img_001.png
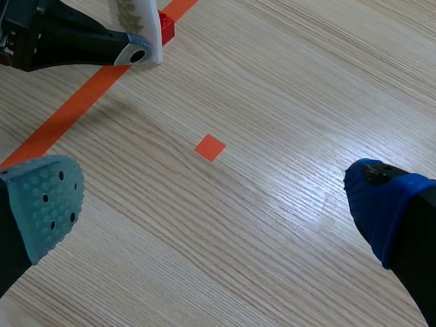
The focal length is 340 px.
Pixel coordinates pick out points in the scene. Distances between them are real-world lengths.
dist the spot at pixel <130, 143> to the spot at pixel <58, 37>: 0.101 metres
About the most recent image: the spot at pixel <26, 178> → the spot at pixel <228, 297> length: 0.202 metres
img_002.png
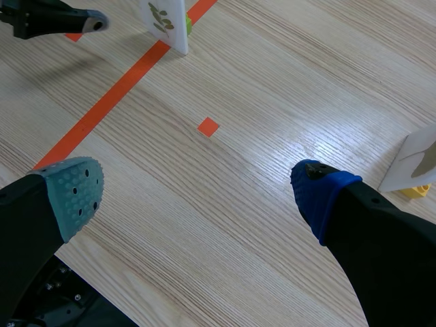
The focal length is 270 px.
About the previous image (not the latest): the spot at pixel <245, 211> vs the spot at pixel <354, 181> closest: the spot at pixel <354, 181>
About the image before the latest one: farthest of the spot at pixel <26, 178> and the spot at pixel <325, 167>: the spot at pixel <325, 167>
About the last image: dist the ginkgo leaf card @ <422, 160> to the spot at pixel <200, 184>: 0.234 metres
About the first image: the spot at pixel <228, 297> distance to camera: 0.258 metres
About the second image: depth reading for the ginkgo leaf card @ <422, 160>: 0.267 metres
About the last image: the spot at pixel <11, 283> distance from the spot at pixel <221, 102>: 0.290 metres
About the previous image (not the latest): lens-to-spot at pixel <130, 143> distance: 0.300 metres
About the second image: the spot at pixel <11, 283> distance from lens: 0.075 metres
